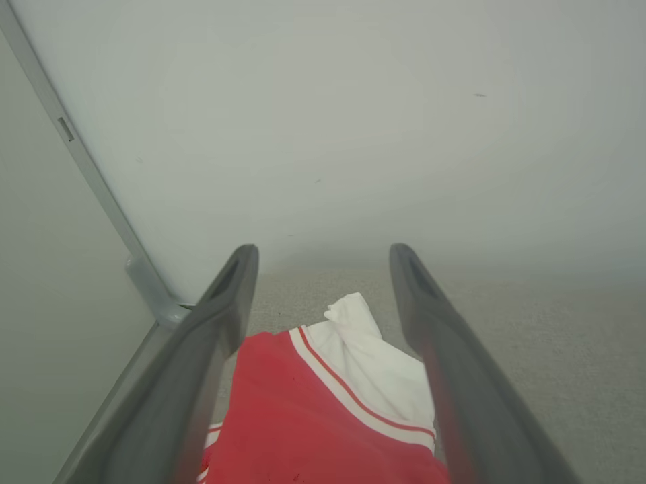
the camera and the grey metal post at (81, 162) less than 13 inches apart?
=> no
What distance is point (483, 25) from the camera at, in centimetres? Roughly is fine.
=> Maybe 33 centimetres.
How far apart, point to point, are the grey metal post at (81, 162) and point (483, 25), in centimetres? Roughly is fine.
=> It's about 63 centimetres.
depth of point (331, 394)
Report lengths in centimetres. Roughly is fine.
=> Estimated at 26 centimetres.
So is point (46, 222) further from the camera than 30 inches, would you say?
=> no
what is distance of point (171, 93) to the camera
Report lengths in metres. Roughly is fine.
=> Around 0.47 metres.
